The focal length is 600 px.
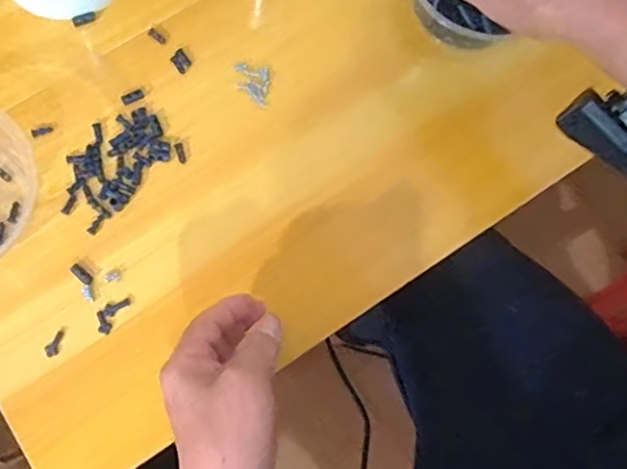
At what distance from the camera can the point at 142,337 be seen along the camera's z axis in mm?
448

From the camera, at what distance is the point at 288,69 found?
0.506 m

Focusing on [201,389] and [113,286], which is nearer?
[201,389]

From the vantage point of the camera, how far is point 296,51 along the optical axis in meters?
0.505

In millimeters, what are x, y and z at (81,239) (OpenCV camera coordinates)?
(-183, 4, 454)

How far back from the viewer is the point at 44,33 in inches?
19.30

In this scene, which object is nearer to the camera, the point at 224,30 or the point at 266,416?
the point at 266,416

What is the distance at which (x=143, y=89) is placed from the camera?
484 mm

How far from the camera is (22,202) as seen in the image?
0.452 meters

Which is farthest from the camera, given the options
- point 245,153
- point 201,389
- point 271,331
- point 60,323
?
point 245,153

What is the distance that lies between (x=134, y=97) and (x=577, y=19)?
320 mm

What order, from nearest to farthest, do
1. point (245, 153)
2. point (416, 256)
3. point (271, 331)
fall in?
point (271, 331), point (245, 153), point (416, 256)

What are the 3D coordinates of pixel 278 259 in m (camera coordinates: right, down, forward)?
(-0.030, 0.020, 0.488)

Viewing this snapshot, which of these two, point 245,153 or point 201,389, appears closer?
point 201,389

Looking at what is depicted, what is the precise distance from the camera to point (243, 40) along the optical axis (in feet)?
1.628

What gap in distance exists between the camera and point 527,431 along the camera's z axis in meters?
0.510

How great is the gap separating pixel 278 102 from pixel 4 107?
22.7 cm

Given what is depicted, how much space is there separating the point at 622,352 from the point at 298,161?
29.4 centimetres

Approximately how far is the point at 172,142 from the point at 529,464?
38.0 centimetres

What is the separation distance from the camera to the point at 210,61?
0.494 metres

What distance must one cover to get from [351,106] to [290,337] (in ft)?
0.680

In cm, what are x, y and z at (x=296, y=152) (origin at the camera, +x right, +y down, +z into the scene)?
(-1.6, -6.9, 50.6)

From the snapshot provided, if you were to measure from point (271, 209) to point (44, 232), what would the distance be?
0.593ft
